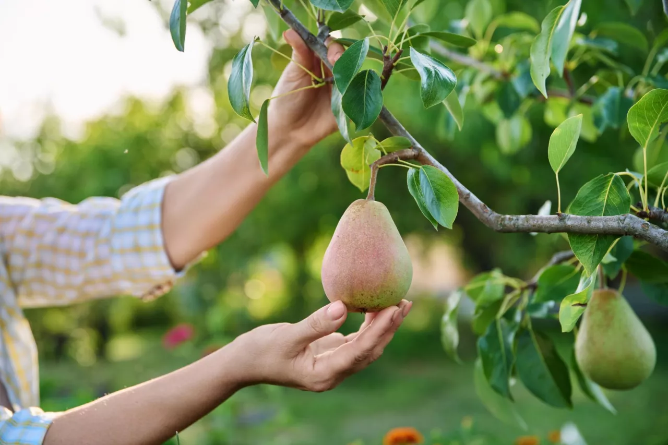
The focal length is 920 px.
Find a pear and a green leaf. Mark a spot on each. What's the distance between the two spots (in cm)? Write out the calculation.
Pear: at (366, 259), depth ≈ 75.5 cm
Green leaf: at (598, 205), depth ≈ 74.5 cm
Offset in the image plane ≈ 19.2 cm
Depth offset = 75.5 - 74.5 = 1.0 cm
Distance = √(offset in the image plane² + depth offset²) = √(19.2² + 1.0²) = 19.2 cm
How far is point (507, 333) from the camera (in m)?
0.953
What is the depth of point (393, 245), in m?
0.767
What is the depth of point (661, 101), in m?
0.744
